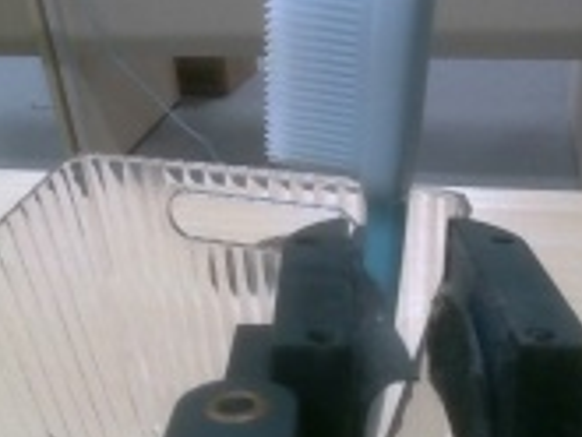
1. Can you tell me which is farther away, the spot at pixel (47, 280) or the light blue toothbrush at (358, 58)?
The spot at pixel (47, 280) is farther.
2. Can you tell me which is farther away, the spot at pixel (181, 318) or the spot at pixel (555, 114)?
The spot at pixel (555, 114) is farther.
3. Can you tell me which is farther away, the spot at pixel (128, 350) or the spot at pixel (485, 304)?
The spot at pixel (128, 350) is farther.
